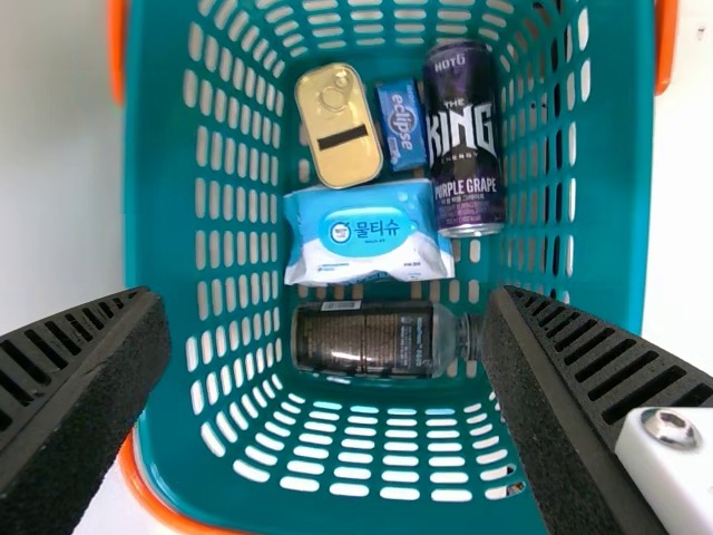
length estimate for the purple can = 155 millimeters
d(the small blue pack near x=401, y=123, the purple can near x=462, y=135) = 65 millimeters
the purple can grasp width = 57 millimeters
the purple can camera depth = 340 millimeters
